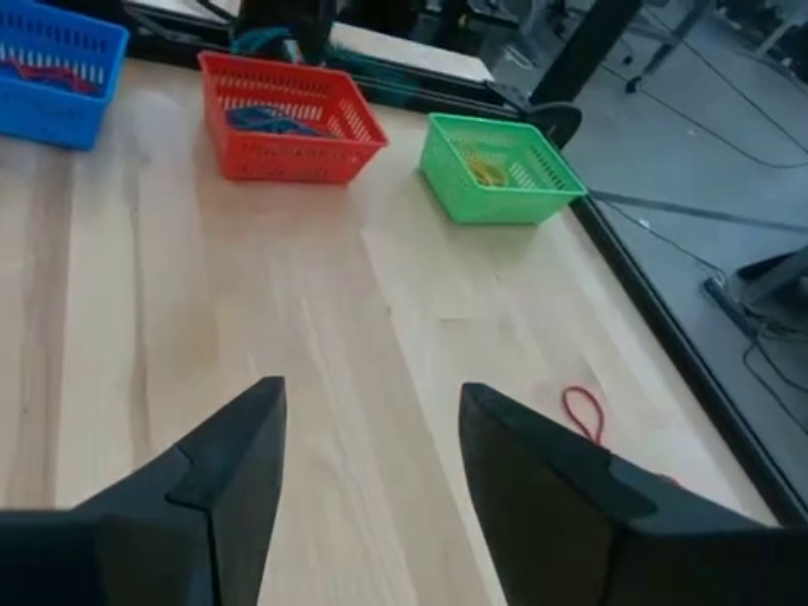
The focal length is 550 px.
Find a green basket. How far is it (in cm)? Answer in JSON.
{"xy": [509, 148], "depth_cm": 62.2}
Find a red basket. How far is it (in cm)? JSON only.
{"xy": [313, 93], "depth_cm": 53.8}
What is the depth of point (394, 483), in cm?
34.7
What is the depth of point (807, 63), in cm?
415.4
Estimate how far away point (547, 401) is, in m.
0.439
